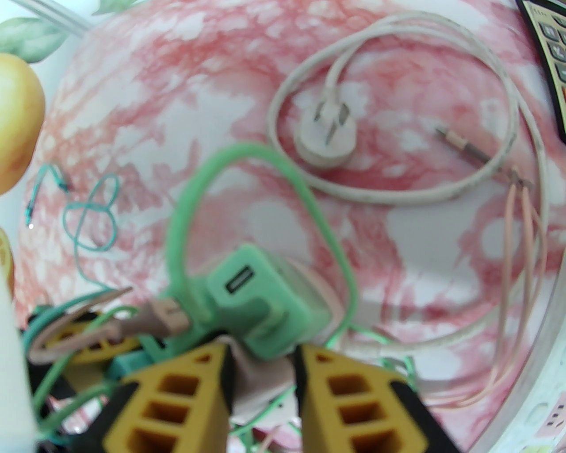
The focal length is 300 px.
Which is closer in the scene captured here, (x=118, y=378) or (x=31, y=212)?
(x=118, y=378)

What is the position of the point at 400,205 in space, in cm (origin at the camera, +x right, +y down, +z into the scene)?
(7.7, -0.5, 15.5)

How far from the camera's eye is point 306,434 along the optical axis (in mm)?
66

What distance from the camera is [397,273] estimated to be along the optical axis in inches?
5.92

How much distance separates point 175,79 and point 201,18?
0.079 m

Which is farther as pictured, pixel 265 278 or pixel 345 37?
pixel 345 37

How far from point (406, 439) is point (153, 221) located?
0.745ft

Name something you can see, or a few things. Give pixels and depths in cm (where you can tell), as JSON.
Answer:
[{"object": "round pinkish socket", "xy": [312, 277]}, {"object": "green plug", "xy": [260, 300], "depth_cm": 9.7}]

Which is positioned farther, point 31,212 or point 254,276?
point 31,212

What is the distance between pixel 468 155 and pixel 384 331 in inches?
4.50

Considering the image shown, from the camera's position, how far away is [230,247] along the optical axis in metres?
0.196

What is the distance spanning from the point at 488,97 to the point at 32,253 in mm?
562

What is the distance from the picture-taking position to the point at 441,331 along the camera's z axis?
0.134 meters

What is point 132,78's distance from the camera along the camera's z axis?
0.903 ft

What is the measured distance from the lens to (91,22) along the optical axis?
413 mm

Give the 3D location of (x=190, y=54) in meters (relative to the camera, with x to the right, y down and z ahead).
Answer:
(-0.070, -0.151, 0.242)

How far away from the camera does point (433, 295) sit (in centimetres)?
14.0

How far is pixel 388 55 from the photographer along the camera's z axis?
0.166 meters
